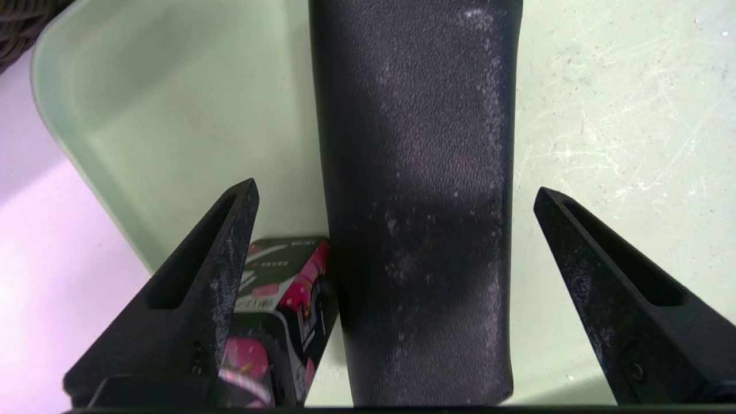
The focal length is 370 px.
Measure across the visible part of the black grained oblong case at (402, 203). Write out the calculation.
True span ≈ 6.6 cm
Edges: (326, 203), (510, 203)
Span in the image = 510 - 326 = 184 px
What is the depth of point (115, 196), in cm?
18.5
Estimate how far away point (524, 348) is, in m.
0.181
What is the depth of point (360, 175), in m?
0.127
